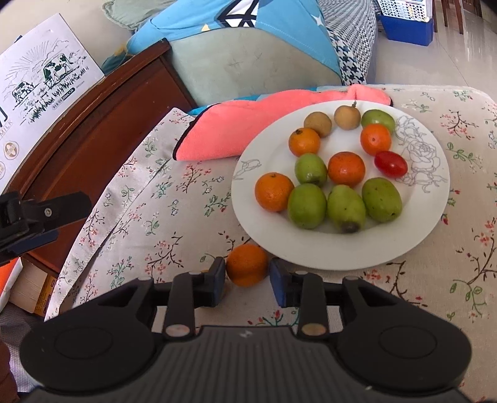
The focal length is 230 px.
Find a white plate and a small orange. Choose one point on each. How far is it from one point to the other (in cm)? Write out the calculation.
White plate: at (314, 258), depth ≈ 14.8 cm
Small orange: at (247, 263), depth ≈ 13.7 cm
Offset across the image ≈ 4.5 cm
Depth offset = 14.8 - 13.7 = 1.1 cm
Distance = √(offset across the image² + depth offset²) = √(4.5² + 1.1²) = 4.6 cm
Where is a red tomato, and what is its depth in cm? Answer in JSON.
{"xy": [391, 164], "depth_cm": 15.6}
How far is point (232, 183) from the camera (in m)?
0.224
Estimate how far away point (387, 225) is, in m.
0.139
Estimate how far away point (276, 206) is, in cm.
18.2
